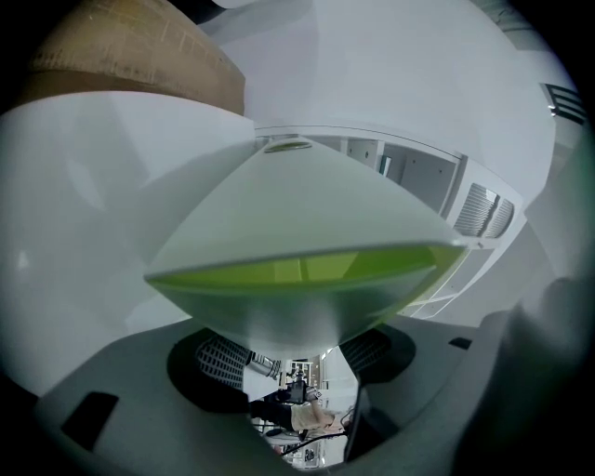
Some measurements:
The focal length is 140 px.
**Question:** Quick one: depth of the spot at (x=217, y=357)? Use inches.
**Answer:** 2 in

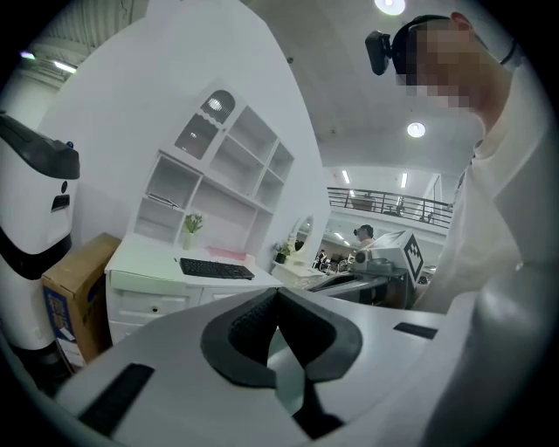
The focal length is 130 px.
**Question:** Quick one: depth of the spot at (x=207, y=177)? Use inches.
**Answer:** 30 in

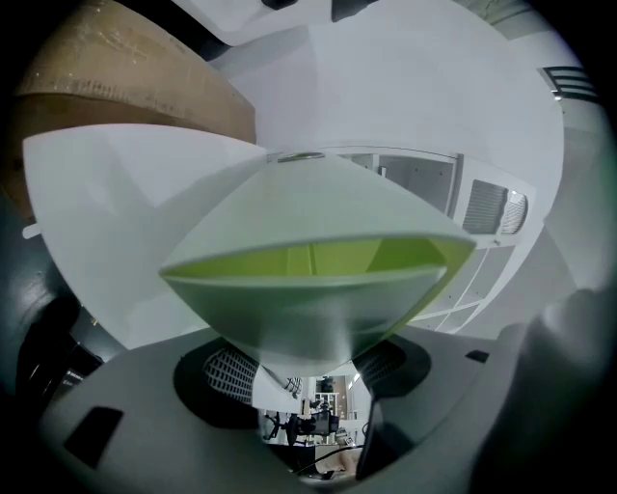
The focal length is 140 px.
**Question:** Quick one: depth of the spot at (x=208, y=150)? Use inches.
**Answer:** 5 in

